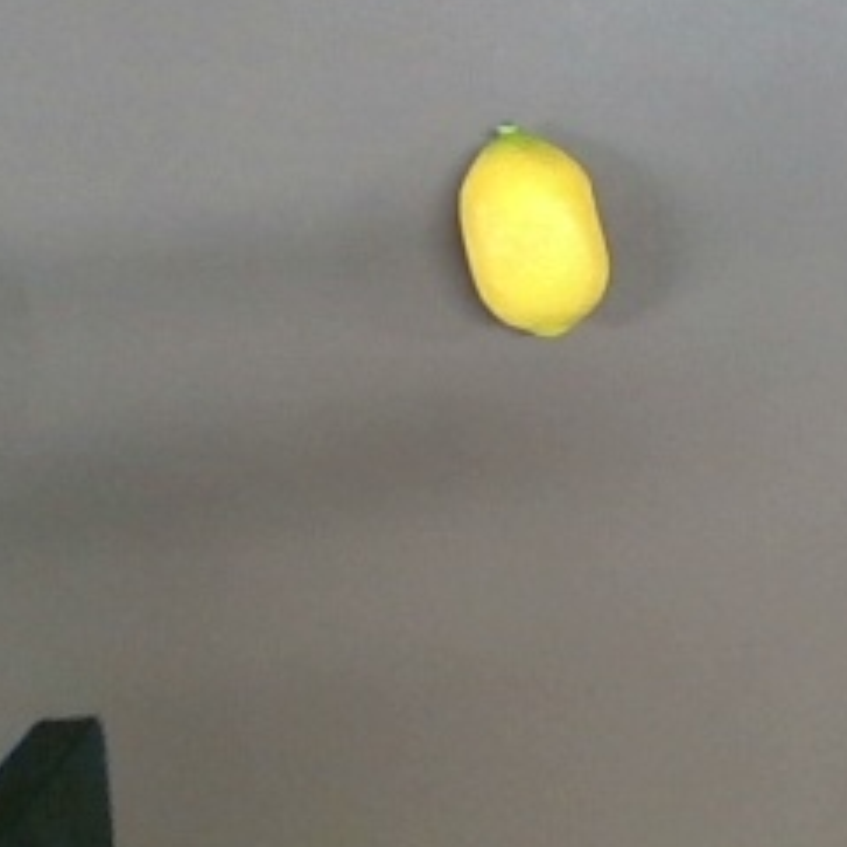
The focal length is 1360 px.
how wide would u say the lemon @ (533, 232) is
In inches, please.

about 2in

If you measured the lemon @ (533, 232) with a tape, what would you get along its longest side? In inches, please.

about 3in

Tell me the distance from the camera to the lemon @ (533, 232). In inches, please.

about 22in

